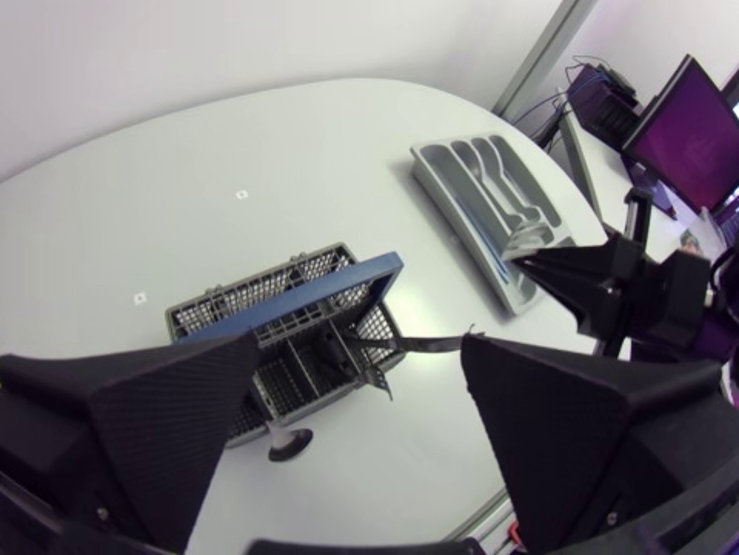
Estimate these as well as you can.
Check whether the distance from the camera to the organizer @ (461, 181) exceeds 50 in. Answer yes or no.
No
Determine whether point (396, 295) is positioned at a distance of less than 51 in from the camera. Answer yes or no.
Yes
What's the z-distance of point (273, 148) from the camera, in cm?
59.4 cm
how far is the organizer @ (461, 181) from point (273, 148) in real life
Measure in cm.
36.4 cm
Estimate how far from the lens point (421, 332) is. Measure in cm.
51.9 cm
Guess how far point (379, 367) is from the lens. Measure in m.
0.357 m
